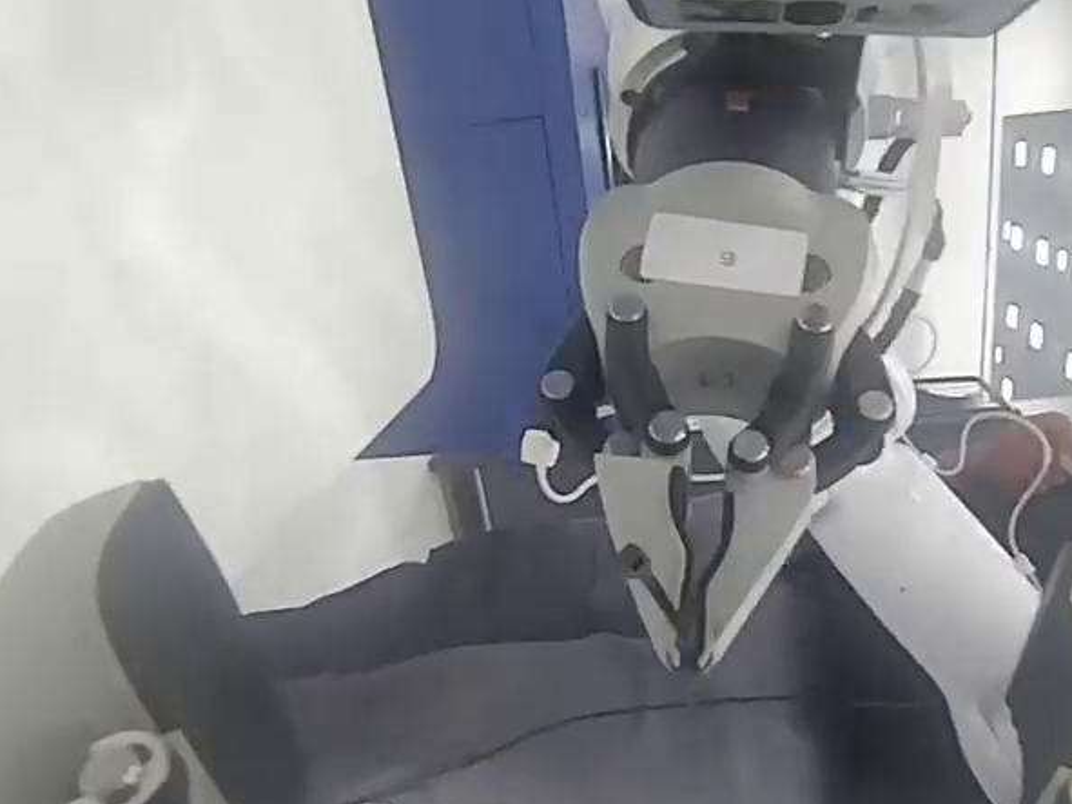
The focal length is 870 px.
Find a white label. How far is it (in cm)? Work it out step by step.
Location: (701, 251)
Edge pixels: (645, 243), (805, 264)
Apparent span = √((805 − 645)² + (264 − 243)²) = 161 px
Physical span ≈ 3.8 cm
Depth = focal length × physical span ÷ apparent span = 870 × 3.8 ÷ 161 = 20.5 cm
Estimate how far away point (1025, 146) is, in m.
6.974
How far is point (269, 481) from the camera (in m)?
0.497
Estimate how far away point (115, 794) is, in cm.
7.4
